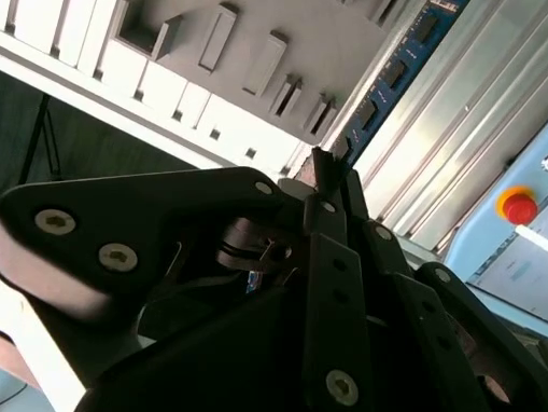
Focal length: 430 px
The camera is separated from the surface at [284, 63] by 0.38 m.
The camera is separated from the surface at [332, 293] by 0.09 m.
The distance from the camera to the surface at [46, 340] comes out to 0.07 m.
The surface at [547, 12] has a depth from the camera of 0.35 m.
Looking through the camera, the surface at [520, 249] is about 0.43 m away.
